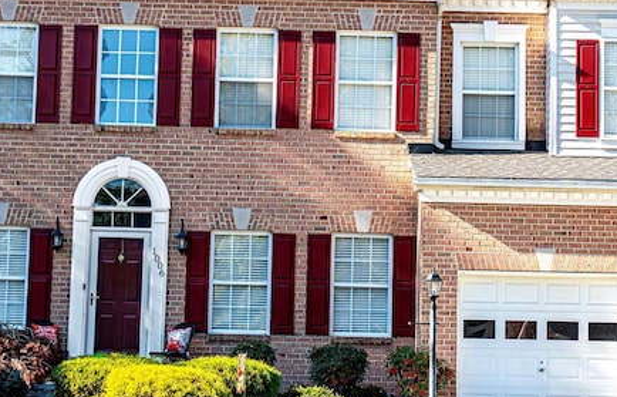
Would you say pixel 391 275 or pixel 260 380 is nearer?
pixel 260 380

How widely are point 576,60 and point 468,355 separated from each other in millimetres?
5375

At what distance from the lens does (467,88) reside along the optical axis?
20.4 meters

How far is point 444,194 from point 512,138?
8.60ft

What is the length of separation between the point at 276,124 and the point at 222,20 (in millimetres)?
1997

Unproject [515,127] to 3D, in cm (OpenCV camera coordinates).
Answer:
(357, -123, 2036)

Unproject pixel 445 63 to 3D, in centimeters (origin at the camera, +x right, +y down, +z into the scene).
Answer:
(237, -234, 2036)

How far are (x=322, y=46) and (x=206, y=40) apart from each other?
194 centimetres

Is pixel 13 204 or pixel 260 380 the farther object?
pixel 13 204

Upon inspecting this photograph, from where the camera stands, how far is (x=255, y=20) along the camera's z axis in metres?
20.0

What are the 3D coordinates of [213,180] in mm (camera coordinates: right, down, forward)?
(-1568, -311, 19703)

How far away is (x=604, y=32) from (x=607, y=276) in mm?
4285

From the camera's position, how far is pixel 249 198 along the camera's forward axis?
19673 millimetres

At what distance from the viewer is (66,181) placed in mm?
19636

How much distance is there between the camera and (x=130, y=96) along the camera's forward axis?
1988 centimetres

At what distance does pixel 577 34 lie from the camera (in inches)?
784

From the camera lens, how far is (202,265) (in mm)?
19538

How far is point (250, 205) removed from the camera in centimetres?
1966

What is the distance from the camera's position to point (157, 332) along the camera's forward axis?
19.4 meters

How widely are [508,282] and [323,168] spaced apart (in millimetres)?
3611

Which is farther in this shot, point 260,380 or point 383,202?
point 383,202
